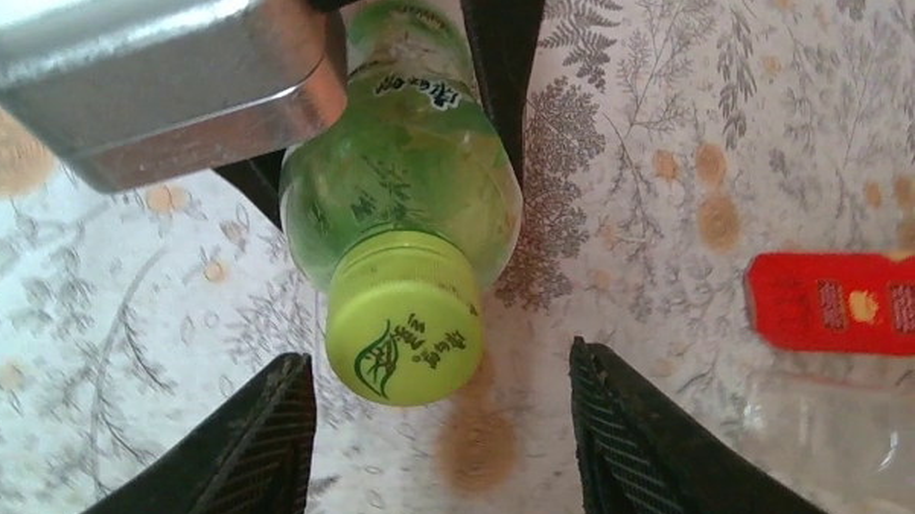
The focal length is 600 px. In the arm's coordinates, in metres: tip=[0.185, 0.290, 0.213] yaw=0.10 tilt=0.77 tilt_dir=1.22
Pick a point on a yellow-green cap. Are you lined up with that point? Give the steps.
Yellow-green cap: pixel (402, 318)
Where the gripper would land if it went straight down: (418, 367)
Gap right in the picture ~ -0.004 m
Gap up in the picture ~ 0.009 m
Picture right, in the arm's axes = (cos(yaw), sin(yaw)) = (cos(0.10), sin(0.10)) = (0.995, 0.100)
Picture up, in the arm's axes = (-sin(yaw), cos(yaw)) = (-0.100, 0.995)
Move = gap right * picture right + gap up * picture up = -0.004 * (0.995, 0.100) + 0.009 * (-0.100, 0.995) = (-0.005, 0.009) m
Goal = tip + move = (0.185, 0.290) + (-0.005, 0.009) = (0.180, 0.299) m
Distance to move = sqrt((-0.005)**2 + 0.009**2) = 0.010 m
Lined up (within 0.02 m)? 0.010 < 0.02, so yes
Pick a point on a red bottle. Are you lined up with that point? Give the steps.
Red bottle: pixel (812, 300)
Where the gripper would land if it went straight down: (418, 367)
Gap right in the picture ~ 0.302 m
Gap up in the picture ~ 0.009 m
Picture right, in the arm's axes = (cos(yaw), sin(yaw)) = (cos(0.10), sin(0.10)) = (0.995, 0.100)
Picture up, in the arm's axes = (-sin(yaw), cos(yaw)) = (-0.100, 0.995)
Move = gap right * picture right + gap up * picture up = 0.302 * (0.995, 0.100) + 0.009 * (-0.100, 0.995) = (0.300, 0.039) m
Goal = tip + move = (0.185, 0.290) + (0.300, 0.039) = (0.485, 0.329) m
Distance to move = sqrt(0.300**2 + 0.039**2) = 0.303 m
Lined up (within 0.02 m)? 0.303 >= 0.02, so no
